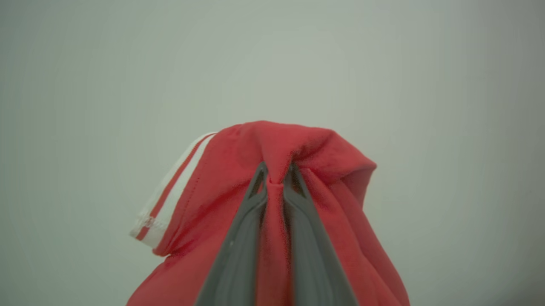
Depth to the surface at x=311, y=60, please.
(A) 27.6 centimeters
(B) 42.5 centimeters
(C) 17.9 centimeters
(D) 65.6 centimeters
(B) 42.5 centimeters
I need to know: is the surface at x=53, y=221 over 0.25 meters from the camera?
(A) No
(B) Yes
(B) Yes
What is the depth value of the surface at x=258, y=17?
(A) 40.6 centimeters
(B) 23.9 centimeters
(A) 40.6 centimeters
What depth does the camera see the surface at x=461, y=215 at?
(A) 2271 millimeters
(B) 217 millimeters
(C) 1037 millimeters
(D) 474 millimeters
(D) 474 millimeters
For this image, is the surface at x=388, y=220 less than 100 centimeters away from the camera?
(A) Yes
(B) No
(A) Yes
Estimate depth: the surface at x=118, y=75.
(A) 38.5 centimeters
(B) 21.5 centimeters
(A) 38.5 centimeters
